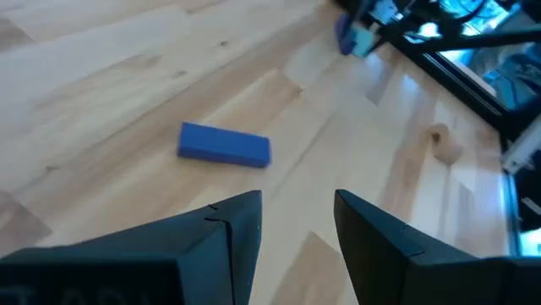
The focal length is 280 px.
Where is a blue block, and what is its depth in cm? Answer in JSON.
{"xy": [224, 144], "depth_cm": 22.1}
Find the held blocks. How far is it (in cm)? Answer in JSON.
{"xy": [355, 38], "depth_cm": 40.0}
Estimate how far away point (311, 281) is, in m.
0.207
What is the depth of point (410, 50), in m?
0.512
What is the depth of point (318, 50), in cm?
39.1
